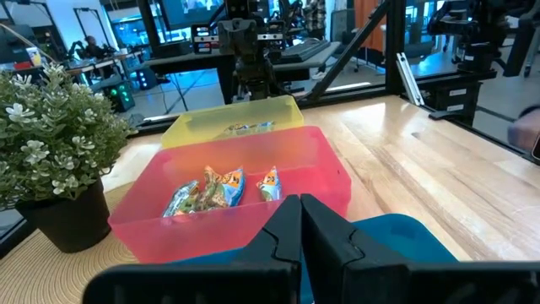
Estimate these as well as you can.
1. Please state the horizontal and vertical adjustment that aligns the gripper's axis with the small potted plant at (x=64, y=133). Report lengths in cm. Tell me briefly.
Move the gripper 23.9 centimeters left and 2.4 centimeters down.
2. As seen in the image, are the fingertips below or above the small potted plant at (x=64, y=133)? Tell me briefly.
The fingertips appear below the small potted plant at (x=64, y=133) in the image.
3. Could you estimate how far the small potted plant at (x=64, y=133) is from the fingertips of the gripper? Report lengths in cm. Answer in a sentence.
The straight-line distance between the gripper tips and the small potted plant is 30.7 centimeters.
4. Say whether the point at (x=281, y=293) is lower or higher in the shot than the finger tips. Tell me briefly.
In the shot, the point at (x=281, y=293) appears lower than the finger tips.
